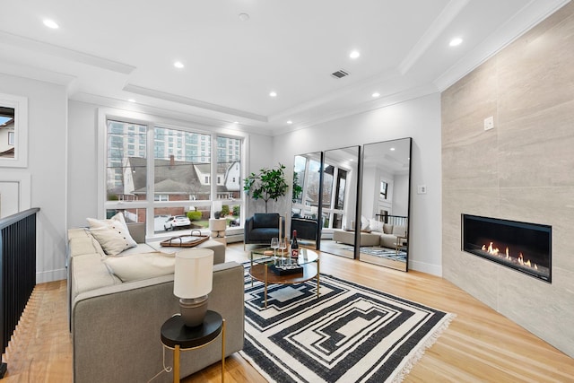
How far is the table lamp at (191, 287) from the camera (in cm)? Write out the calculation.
Endpoints: (194, 247), (191, 326)
Real span ≈ 39.9 cm
Span in the image = √((194 - 191)² + (326 - 247)²) = 79 px
Focal length ≈ 250 px
Depth = focal length × real span / span in the image = 250 × 39.9 / 79 = 126.3 cm
